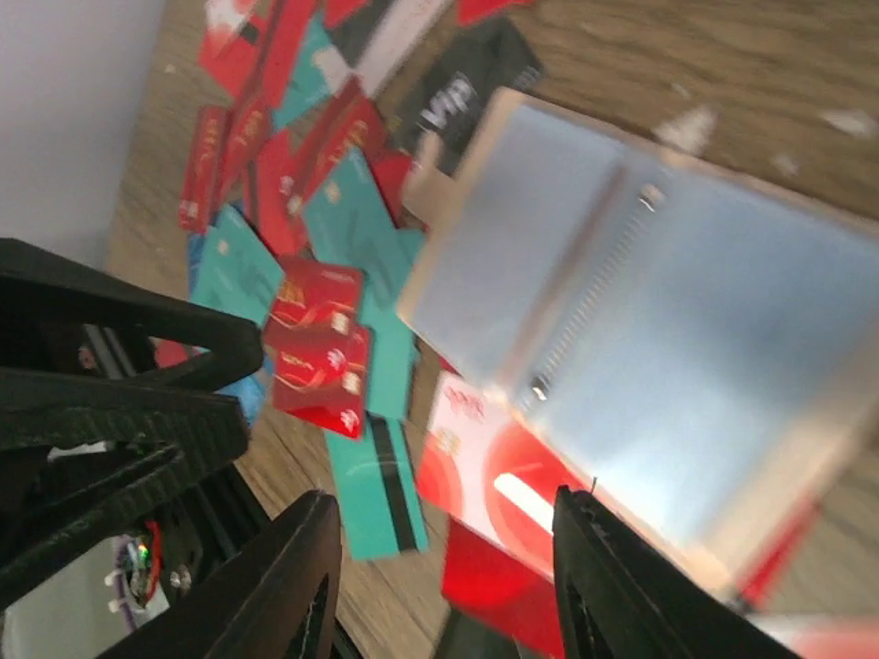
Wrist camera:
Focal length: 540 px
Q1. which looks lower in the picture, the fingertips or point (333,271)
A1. the fingertips

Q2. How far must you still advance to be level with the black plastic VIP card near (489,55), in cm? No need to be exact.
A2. roughly 18 centimetres

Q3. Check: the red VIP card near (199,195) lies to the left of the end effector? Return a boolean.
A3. true

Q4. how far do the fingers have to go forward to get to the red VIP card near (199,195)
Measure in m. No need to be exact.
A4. roughly 0.33 metres

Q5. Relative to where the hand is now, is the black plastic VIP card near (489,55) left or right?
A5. right

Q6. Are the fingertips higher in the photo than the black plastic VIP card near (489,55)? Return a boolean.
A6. false

